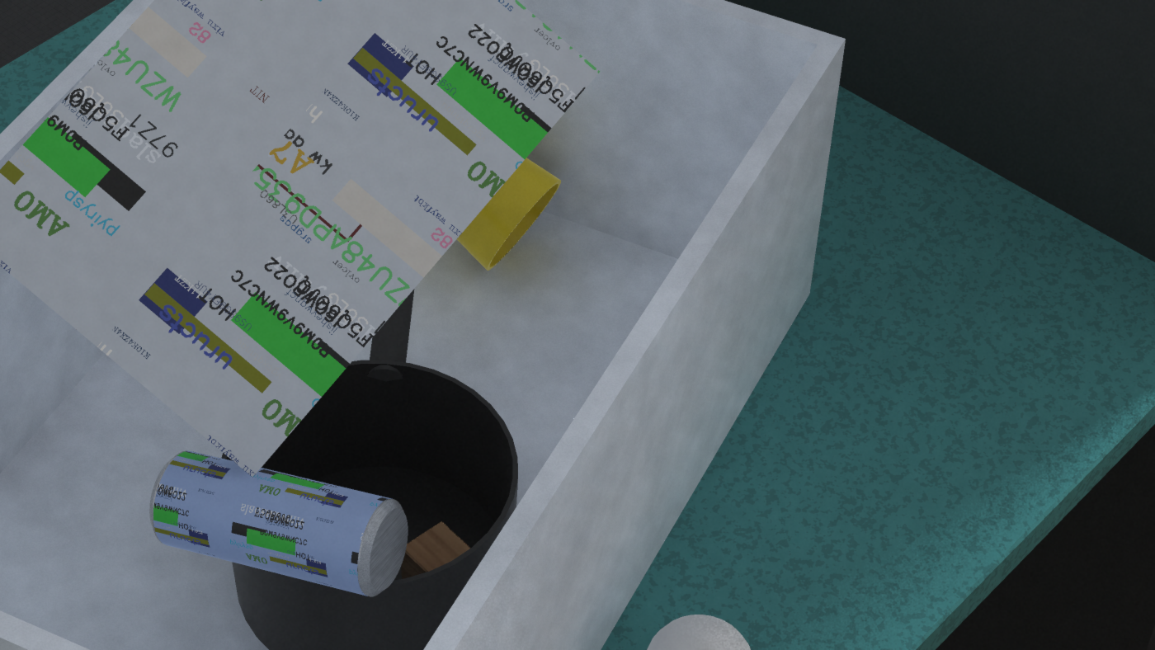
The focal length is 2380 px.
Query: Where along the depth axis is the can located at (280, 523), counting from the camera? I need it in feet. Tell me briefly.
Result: Around 4.1ft.
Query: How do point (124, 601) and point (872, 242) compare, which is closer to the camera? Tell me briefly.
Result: Point (124, 601) sits closer.
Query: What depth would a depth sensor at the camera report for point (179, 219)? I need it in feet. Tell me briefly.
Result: Roughly 4.2ft.
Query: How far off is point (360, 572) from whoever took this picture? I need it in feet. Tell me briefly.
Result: Looks like 4.1ft.
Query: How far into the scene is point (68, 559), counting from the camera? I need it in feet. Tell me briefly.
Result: Estimated at 4.7ft.
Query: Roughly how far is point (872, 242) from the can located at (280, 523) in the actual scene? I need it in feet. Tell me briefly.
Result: Straight line: 1.8ft.
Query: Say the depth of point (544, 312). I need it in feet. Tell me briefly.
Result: Roughly 5.2ft from the viewpoint.
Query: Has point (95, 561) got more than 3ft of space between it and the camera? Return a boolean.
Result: True
